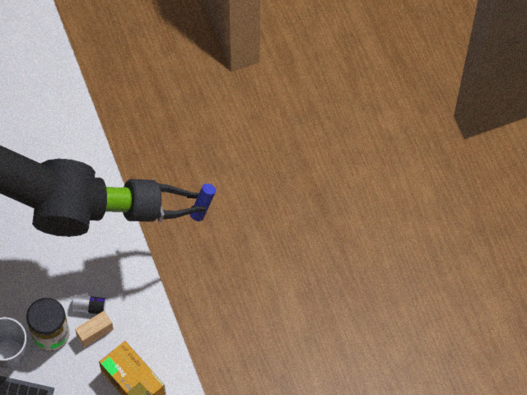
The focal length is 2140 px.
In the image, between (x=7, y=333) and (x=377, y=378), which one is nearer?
(x=7, y=333)

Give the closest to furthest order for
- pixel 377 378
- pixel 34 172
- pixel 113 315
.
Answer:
pixel 34 172 < pixel 113 315 < pixel 377 378

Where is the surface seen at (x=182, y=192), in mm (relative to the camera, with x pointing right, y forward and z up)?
(-153, 4046, 10)

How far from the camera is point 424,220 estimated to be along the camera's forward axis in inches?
206.22

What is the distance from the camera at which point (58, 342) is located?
4103mm

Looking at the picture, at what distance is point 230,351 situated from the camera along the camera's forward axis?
511.0cm

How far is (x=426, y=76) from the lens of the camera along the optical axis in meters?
5.386

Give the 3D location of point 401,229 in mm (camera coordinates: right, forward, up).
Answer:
(337, 5230, -77)

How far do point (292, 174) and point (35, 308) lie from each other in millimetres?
1354

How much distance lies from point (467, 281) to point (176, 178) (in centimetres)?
75.7

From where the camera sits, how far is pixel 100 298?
4.149 metres

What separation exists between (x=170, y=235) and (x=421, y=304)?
2.069 feet

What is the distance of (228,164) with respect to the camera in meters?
5.292

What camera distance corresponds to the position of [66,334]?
410.8 cm

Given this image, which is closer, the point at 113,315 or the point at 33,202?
the point at 33,202

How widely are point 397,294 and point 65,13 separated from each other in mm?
1120

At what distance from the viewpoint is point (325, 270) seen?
5.188m
